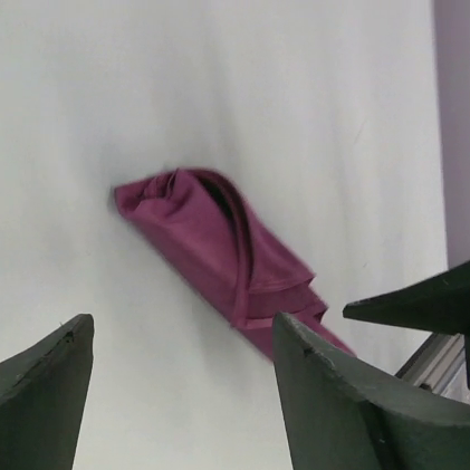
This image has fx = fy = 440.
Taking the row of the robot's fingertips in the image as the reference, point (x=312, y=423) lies below it.
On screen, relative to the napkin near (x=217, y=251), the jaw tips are lower.
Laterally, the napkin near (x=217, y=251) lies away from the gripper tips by 2.3 centimeters right.
